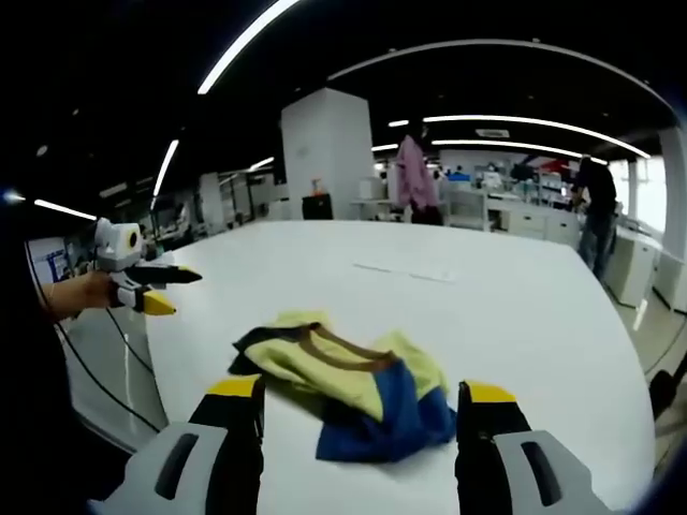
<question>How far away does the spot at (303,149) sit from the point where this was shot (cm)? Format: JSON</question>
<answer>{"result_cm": 290.7}</answer>
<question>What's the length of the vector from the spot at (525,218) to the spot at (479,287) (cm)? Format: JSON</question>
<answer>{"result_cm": 195.8}</answer>
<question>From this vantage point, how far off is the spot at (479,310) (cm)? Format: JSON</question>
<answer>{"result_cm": 36.7}</answer>
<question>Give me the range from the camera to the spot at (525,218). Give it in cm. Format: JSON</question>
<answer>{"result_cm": 171.6}</answer>
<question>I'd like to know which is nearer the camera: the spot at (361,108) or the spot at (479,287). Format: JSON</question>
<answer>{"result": "spot at (479,287)"}</answer>
